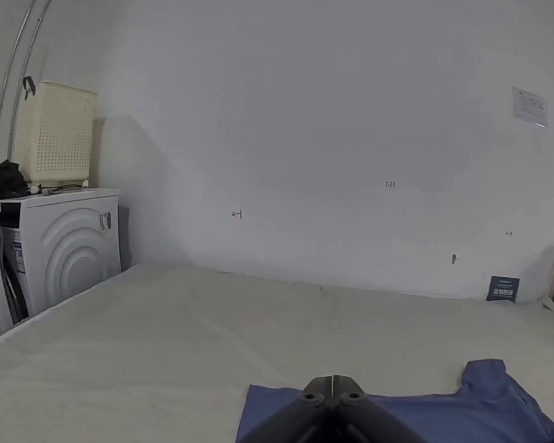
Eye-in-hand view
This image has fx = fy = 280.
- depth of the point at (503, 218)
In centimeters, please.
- 98.5 cm or so.
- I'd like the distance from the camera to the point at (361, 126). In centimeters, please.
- Maybe 110.1 cm.
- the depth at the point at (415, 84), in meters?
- It's roughly 1.028 m from the lens.
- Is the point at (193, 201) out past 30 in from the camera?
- Yes.
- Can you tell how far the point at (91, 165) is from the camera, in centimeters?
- It's roughly 143.9 cm from the lens.
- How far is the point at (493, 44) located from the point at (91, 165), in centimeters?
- Straight line: 221.2 cm.
